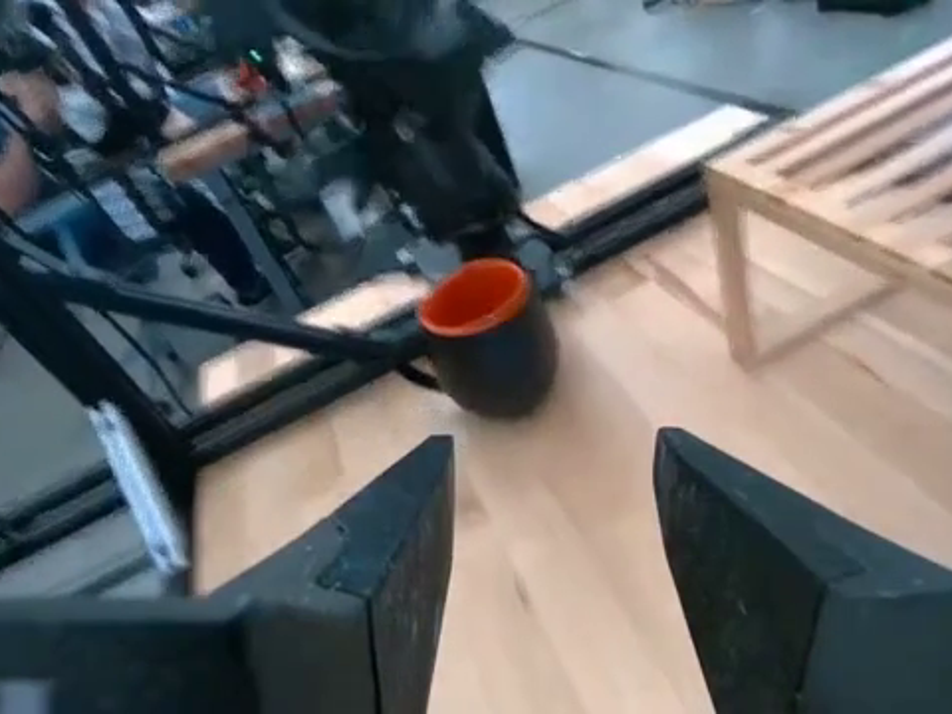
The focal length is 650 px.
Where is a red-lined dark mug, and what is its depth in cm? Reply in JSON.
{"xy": [500, 338], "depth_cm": 47.0}
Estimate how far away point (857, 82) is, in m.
2.592
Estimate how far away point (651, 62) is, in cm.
350.6
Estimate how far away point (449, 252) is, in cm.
72.7
